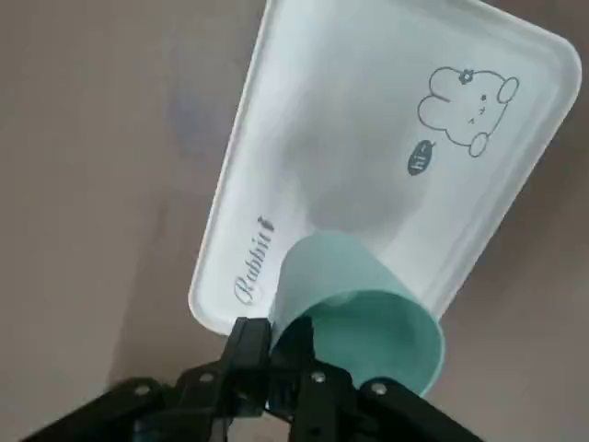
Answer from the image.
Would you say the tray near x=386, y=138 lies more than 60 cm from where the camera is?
No
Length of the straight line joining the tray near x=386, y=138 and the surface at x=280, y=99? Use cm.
8.4 cm
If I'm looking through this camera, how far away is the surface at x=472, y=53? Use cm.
24.3 cm
